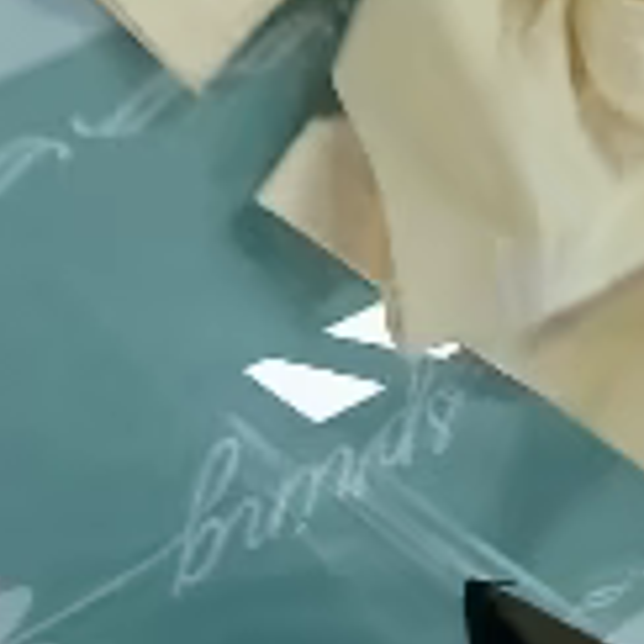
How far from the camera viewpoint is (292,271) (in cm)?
32.1

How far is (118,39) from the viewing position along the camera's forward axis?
28.1 centimetres

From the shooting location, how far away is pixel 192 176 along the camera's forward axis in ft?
0.98

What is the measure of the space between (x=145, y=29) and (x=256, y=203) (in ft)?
0.17

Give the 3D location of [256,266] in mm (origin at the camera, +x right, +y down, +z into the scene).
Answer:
(-16, -14, 315)

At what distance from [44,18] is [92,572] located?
0.14 metres

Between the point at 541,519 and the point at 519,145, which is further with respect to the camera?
the point at 541,519

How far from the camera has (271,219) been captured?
1.028 feet

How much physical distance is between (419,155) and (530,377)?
0.308ft

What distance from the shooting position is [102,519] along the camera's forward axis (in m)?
0.31

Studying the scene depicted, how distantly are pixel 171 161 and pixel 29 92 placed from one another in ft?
0.12

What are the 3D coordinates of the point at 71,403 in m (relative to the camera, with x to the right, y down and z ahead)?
(-0.059, 0.019, 0.298)

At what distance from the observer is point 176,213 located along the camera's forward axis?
299mm

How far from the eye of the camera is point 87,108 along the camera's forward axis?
28.0cm

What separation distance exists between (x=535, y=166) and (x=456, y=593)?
15.6 centimetres

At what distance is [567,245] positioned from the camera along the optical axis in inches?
11.70

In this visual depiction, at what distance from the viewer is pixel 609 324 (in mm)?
359

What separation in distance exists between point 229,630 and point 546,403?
117mm

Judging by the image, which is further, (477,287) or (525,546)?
(525,546)

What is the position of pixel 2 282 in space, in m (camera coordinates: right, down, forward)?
(-0.071, -0.009, 0.281)
